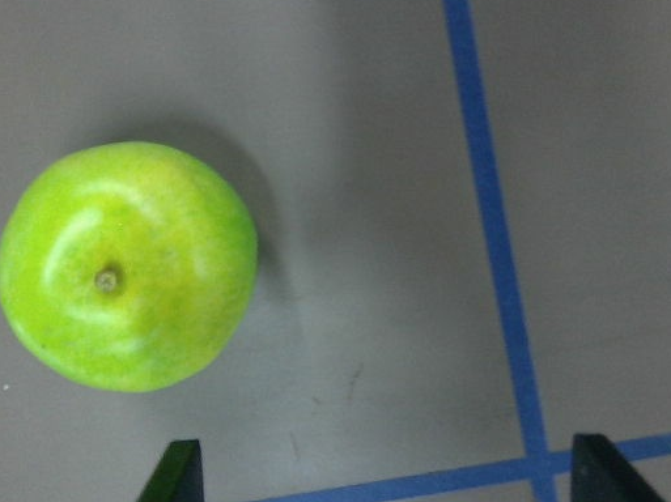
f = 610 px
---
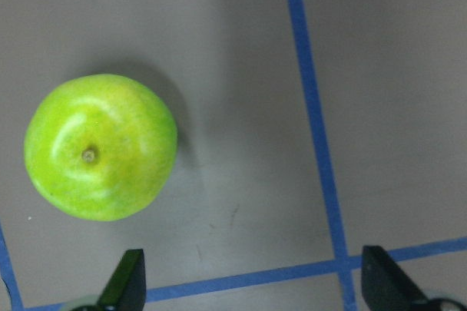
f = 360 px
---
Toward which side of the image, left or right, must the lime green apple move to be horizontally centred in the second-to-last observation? Right.
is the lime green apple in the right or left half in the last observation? Left.
